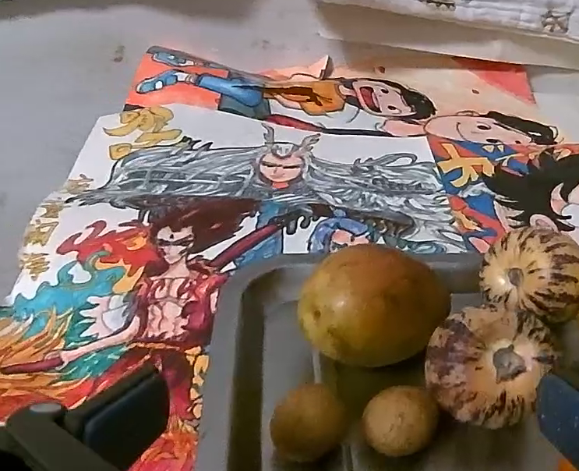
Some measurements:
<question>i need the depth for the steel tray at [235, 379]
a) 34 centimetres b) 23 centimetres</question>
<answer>b) 23 centimetres</answer>
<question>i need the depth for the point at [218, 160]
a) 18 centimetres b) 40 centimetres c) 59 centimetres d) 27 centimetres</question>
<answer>b) 40 centimetres</answer>
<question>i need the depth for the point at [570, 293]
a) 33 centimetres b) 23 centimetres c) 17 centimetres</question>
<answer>b) 23 centimetres</answer>
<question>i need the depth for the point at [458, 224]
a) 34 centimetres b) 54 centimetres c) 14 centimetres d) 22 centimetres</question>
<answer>a) 34 centimetres</answer>
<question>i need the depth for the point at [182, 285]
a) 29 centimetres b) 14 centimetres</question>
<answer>a) 29 centimetres</answer>
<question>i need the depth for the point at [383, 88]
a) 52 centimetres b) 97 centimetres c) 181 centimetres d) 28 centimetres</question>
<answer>a) 52 centimetres</answer>
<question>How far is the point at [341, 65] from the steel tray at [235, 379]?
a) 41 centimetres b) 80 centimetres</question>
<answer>a) 41 centimetres</answer>
